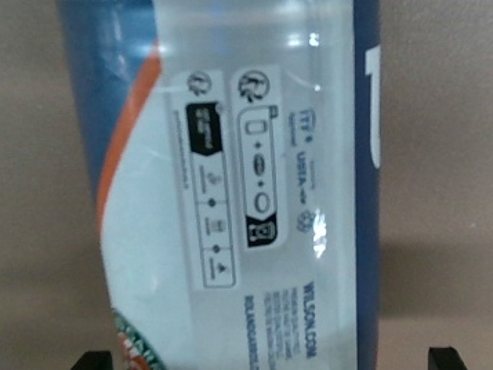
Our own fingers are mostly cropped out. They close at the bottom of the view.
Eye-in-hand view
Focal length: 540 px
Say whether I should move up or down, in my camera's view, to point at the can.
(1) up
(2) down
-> (1) up
